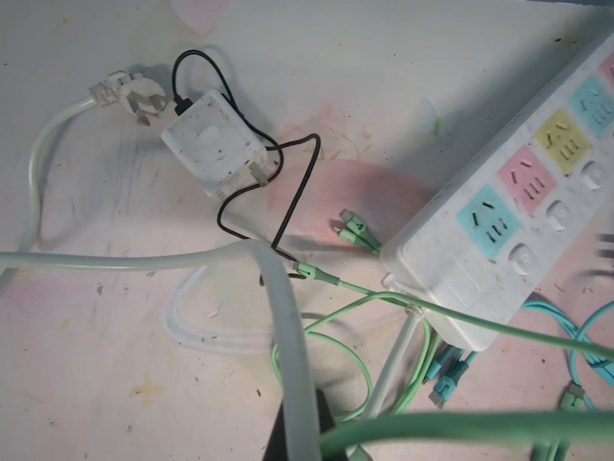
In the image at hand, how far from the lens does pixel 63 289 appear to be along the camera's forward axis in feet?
0.658

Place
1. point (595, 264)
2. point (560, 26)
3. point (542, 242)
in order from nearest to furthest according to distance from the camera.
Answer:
1. point (542, 242)
2. point (595, 264)
3. point (560, 26)

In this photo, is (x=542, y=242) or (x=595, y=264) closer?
(x=542, y=242)

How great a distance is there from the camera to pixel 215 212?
21.7 centimetres

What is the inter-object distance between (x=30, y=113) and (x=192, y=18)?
0.509ft

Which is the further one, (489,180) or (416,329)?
(416,329)

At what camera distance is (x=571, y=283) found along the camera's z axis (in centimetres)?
22.4

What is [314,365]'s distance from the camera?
0.203m

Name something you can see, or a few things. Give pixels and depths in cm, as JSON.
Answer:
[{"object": "white charger", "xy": [214, 139], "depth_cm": 19.5}]

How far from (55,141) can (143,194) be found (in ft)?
0.278

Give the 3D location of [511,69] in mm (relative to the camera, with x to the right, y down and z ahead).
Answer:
(184, -134, 249)

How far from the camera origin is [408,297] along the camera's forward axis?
16.4cm

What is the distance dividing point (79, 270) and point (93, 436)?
4.81 inches

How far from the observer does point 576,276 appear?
0.738 feet

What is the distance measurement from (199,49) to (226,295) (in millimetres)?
200

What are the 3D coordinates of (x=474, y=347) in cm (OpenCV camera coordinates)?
(9.9, 6.5, 15.0)

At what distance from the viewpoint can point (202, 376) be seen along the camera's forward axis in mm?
197

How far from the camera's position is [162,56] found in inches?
9.17
